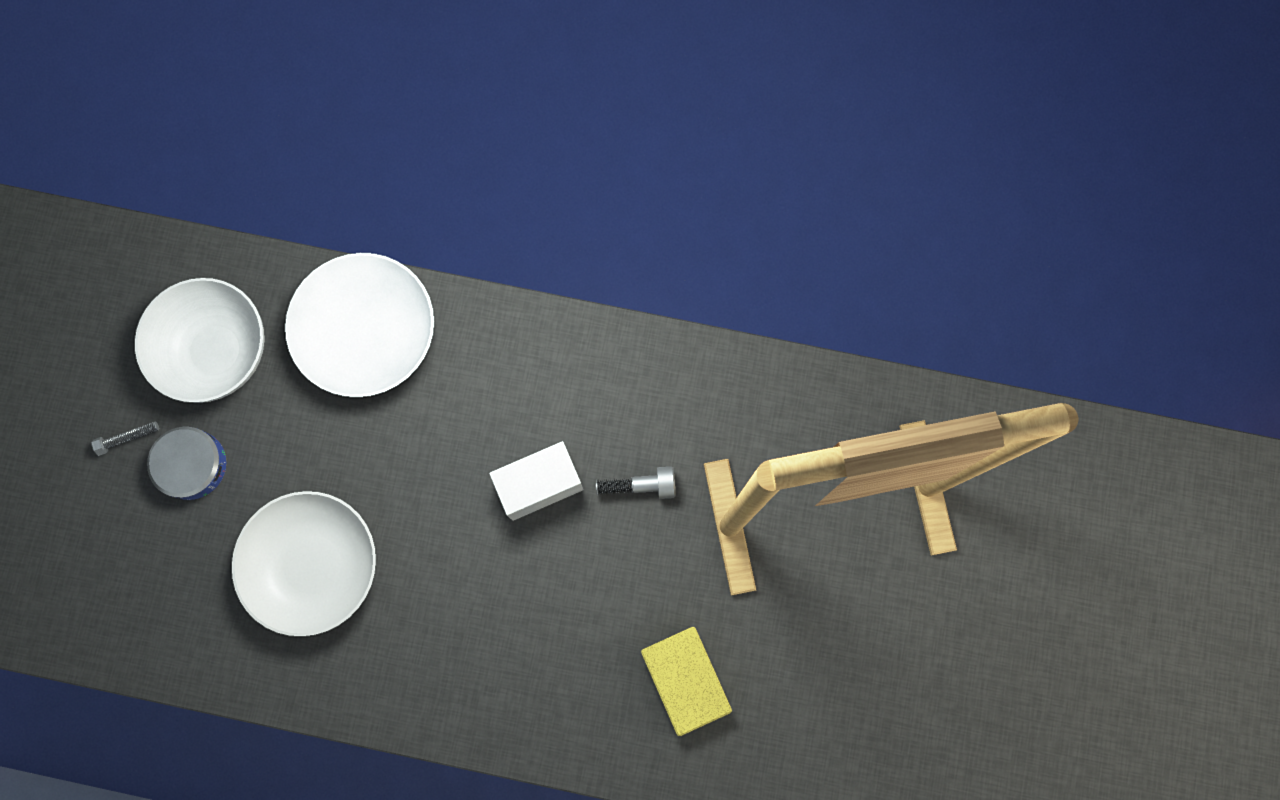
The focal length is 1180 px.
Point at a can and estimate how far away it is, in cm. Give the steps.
Position in the image: (186, 463)
Edge pixels: (152, 446), (220, 480)
Apparent size = √((220 − 152)² + (480 − 446)²) = 76 px
Actual size ≈ 9.1 cm
Distance = focal length × actual size / apparent size = 1180 × 9.1 / 76 = 141.3 cm
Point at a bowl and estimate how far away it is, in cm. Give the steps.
Position in the image: (199, 340)
Edge pixels: (135, 340), (263, 340)
Apparent size = 263 − 135 = 128 px
Actual size ≈ 14.8 cm
Distance = focal length × actual size / apparent size = 1180 × 14.8 / 128 = 136.4 cm
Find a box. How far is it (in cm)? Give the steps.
Position in the image: (536, 481)
Edge pixels: (499, 497), (572, 465)
Apparent size = √((572 − 499)² + (497 − 465)²) = 80 px
Actual size ≈ 9.2 cm
Distance = focal length × actual size / apparent size = 1180 × 9.2 / 80 = 135.7 cm
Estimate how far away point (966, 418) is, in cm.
95.4
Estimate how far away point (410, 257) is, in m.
2.21
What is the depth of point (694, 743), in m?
1.37
